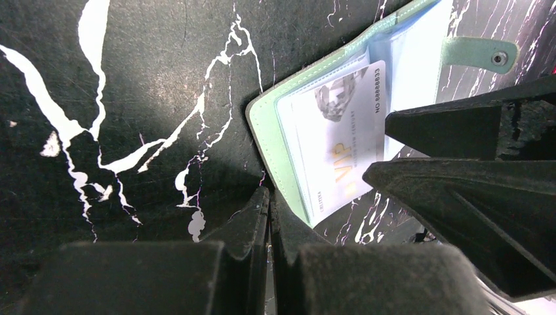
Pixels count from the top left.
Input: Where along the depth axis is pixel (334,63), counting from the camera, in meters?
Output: Pixel (334,63) sits about 0.135 meters away.
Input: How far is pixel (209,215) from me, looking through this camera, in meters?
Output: I'd say 0.134 meters.
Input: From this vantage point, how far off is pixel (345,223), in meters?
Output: I'd say 0.231 meters.
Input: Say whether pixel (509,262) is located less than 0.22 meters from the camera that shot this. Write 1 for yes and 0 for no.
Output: 1
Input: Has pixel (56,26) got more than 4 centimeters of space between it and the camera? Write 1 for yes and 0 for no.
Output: 1
